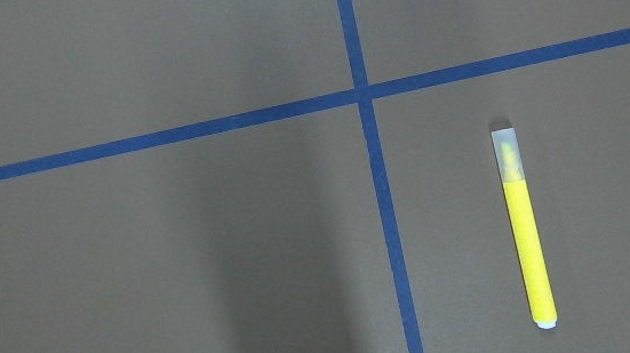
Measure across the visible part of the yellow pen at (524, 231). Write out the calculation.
Physical size ≈ 13.4 cm
Endpoints: (501, 129), (547, 328)
Apparent size = √((547 - 501)² + (328 - 129)²) = 204 px
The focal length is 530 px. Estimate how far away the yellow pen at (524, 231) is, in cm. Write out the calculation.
Distance = focal length · physical size / apparent size = 530 · 13.4 / 204 = 34.8 cm
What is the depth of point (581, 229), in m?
0.355
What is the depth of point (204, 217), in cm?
38.0
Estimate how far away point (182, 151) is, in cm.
38.3
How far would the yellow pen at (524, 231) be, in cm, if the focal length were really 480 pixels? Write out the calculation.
Distance = focal length · physical size / apparent size = 480 · 13.4 / 204 = 31.5 cm
